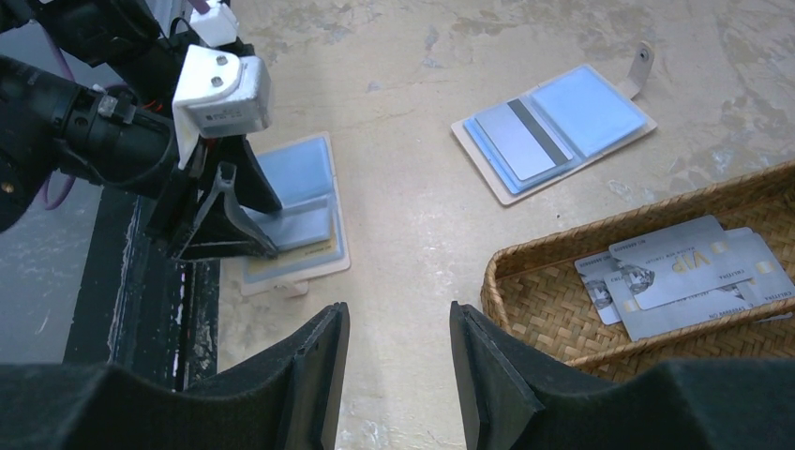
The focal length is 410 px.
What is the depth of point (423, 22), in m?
0.494
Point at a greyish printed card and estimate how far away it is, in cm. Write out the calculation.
Position in the image: (677, 262)
Edge pixels: (624, 279), (728, 247)
Size in pixels = √((728 - 624)² + (279 - 247)²) = 109 px
True size ≈ 8.3 cm
Depth = focal length × true size / size in pixels = 410 × 8.3 / 109 = 31.2 cm
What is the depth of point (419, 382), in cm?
31.0
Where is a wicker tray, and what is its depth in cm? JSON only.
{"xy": [533, 295], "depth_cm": 32.1}
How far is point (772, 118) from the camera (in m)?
0.354
